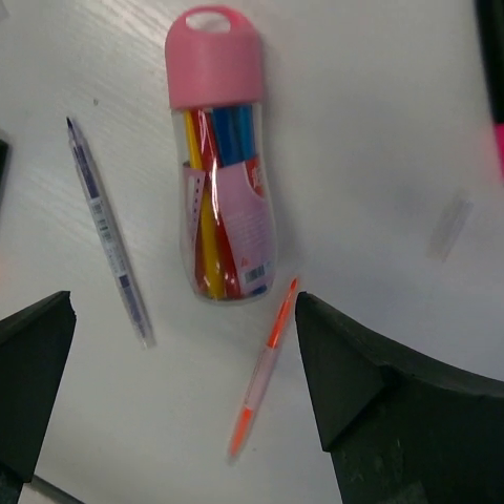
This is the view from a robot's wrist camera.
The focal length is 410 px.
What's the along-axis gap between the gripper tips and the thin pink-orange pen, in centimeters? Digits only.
3.4
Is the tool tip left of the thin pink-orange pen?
yes
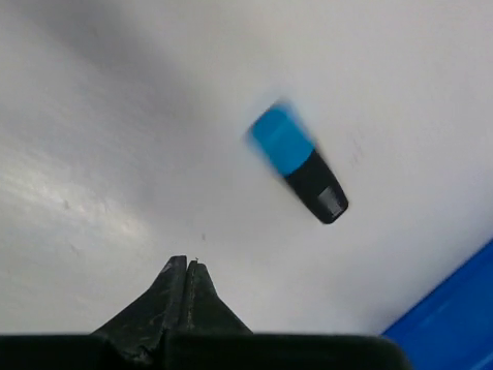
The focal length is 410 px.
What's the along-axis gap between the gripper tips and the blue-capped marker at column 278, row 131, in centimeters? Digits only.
9.8
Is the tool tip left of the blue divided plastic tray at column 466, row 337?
yes
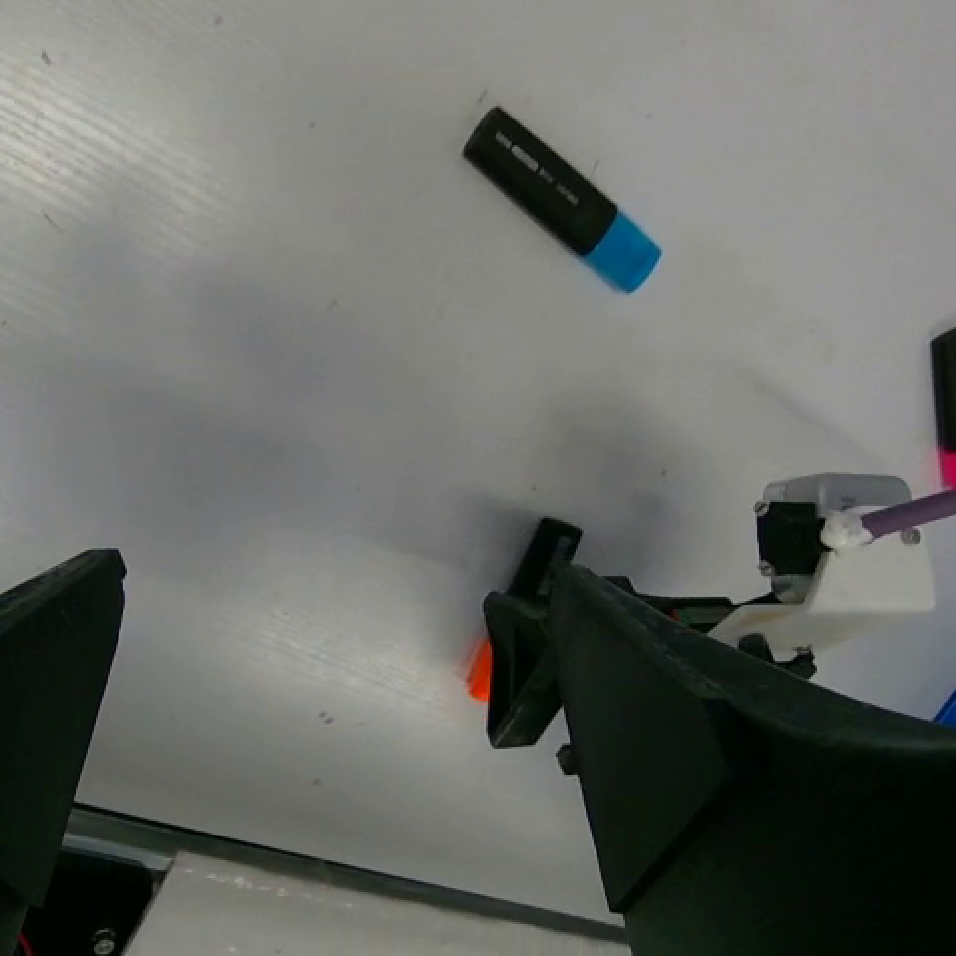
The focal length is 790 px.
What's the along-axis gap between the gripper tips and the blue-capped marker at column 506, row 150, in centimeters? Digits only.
23.5
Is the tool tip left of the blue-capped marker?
yes
